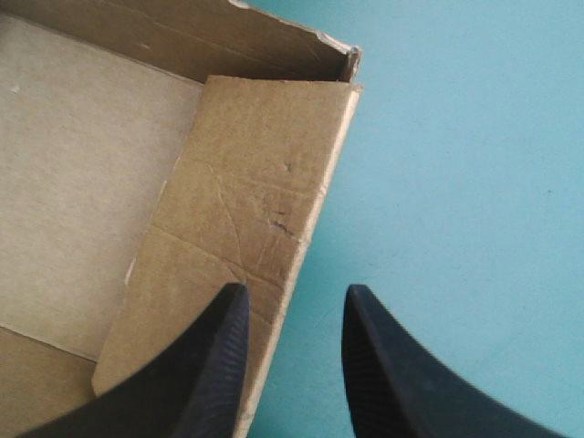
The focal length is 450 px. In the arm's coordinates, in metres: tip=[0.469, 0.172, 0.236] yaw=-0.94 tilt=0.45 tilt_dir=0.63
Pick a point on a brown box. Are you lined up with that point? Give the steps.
Brown box: pixel (155, 187)
Going straight down, the gripper lands at: (295, 307)
Gap right in the image ≈ -0.081 m
Gap up in the image ≈ 0.049 m
Image right, in the arm's axes = (cos(yaw), sin(yaw)) = (cos(-0.94), sin(-0.94)) = (0.590, -0.808)
Image up, in the arm's axes = (-sin(yaw), cos(yaw)) = (0.808, 0.590)
Move = gap right · image right + gap up · image up = -0.081 · (0.590, -0.808) + 0.049 · (0.808, 0.590) = (-0.008, 0.094) m
Target = tip + move = (0.469, 0.172) + (-0.008, 0.094) = (0.461, 0.266) m
Length of the move = √((-0.008)² + 0.094²) = 0.094 m
Lined up (within 0.02 m)? 0.094 ≥ 0.02, so no
